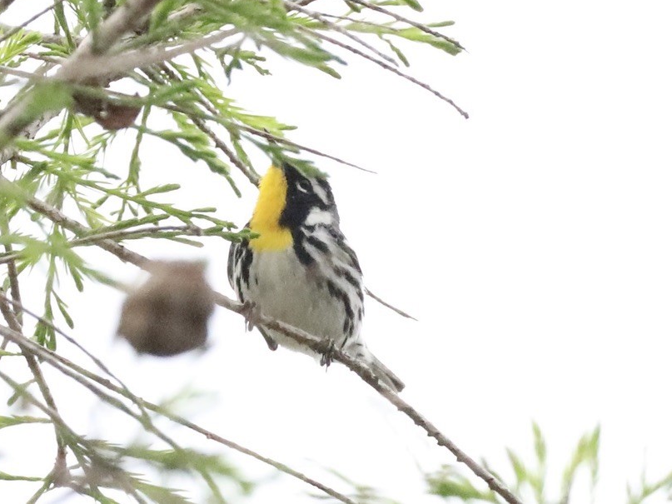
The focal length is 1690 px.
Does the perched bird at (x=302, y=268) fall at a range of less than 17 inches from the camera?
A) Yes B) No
B
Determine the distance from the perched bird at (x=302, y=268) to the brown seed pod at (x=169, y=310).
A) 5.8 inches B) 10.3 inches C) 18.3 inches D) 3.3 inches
B
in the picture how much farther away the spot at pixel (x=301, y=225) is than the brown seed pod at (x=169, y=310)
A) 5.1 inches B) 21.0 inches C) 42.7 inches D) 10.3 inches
D
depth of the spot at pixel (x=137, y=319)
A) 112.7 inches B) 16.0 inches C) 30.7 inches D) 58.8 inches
B
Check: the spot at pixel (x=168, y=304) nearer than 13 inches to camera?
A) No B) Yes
A
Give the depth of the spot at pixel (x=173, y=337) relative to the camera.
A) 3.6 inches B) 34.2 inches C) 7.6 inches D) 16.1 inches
D
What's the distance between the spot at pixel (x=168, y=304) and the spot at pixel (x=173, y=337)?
0.3 inches
